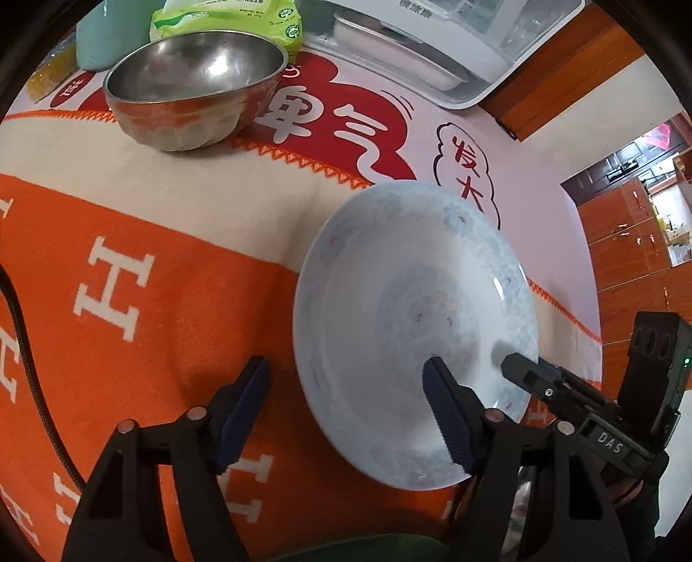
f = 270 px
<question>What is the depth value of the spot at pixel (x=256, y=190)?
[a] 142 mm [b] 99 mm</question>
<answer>a</answer>
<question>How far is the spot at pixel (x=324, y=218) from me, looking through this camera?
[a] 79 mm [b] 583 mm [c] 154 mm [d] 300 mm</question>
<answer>c</answer>
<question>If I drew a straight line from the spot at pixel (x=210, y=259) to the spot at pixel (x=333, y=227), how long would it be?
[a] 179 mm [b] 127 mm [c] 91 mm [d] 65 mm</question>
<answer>d</answer>
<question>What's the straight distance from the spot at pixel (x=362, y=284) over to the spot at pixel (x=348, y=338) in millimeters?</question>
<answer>30 mm.</answer>
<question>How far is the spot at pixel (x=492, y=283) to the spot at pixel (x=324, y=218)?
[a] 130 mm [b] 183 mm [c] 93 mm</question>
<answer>a</answer>
